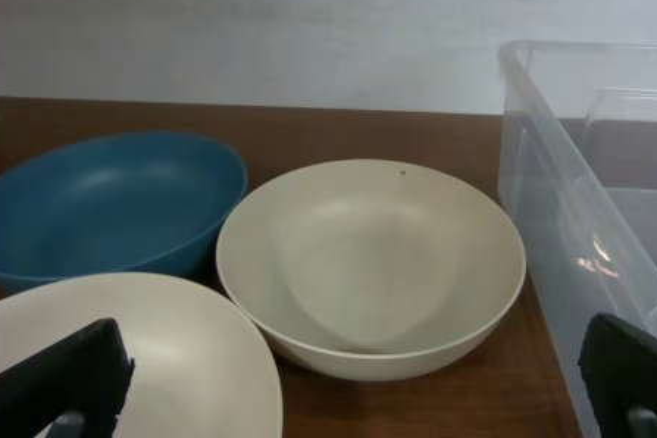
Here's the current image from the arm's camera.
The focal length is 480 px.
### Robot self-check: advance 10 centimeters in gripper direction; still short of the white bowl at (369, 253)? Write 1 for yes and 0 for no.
1

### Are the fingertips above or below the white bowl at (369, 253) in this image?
Below.

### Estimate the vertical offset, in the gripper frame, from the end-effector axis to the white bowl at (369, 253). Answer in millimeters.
147 millimeters down.

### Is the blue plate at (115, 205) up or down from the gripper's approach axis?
Down.

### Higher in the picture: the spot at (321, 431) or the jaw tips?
The jaw tips.

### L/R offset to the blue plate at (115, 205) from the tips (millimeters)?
220 millimeters to the left.

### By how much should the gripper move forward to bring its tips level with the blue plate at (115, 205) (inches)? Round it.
12 inches.

